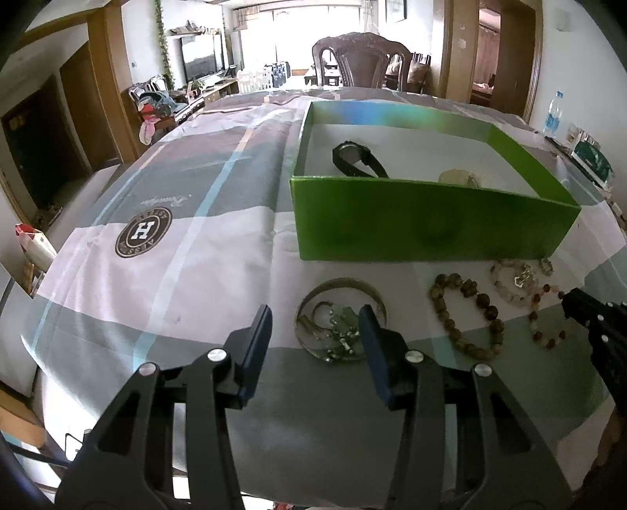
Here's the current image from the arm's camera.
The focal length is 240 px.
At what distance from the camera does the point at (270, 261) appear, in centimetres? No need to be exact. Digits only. 19
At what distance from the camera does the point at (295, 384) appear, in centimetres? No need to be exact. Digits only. 13
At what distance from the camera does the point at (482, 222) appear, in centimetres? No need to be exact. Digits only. 15
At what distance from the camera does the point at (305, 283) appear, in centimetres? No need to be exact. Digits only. 18
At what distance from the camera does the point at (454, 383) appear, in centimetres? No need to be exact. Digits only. 6
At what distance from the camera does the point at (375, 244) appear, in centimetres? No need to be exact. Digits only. 17
